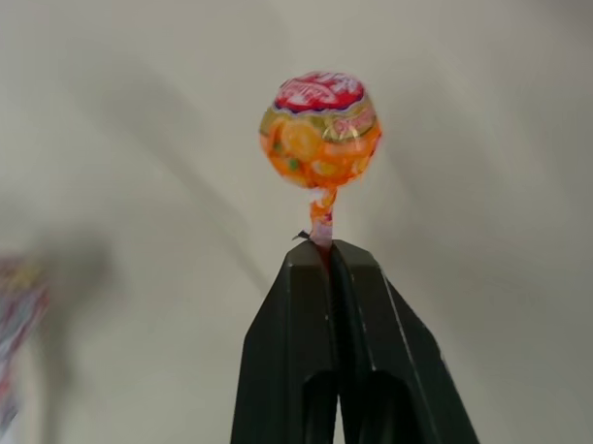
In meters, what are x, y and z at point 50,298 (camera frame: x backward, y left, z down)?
(-0.122, 0.079, 0.024)

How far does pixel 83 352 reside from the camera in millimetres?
120

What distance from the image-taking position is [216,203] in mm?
131

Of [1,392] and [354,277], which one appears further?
[1,392]

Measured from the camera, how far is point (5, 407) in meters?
0.117

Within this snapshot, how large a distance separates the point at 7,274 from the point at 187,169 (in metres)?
0.067

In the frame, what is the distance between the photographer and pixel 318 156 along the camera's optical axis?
0.088 meters

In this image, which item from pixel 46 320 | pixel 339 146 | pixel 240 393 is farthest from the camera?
pixel 46 320

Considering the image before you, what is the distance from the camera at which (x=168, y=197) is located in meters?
0.131

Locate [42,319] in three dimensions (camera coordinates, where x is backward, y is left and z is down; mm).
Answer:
(-121, 81, 31)

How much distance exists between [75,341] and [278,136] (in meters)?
0.093

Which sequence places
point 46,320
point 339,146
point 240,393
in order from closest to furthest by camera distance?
point 240,393 < point 339,146 < point 46,320

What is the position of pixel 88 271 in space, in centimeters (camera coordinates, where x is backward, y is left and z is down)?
(-12.5, 6.8, 1.6)

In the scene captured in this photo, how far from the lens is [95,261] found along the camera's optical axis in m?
0.126

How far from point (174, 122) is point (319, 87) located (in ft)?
0.217

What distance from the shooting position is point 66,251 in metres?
0.125

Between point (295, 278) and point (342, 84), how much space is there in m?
0.047

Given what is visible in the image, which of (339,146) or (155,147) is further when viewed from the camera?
(155,147)

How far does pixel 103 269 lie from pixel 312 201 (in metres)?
0.078

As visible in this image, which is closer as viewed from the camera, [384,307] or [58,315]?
[384,307]

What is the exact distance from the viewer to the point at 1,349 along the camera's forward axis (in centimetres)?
11.9

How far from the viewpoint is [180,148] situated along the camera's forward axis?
133 millimetres
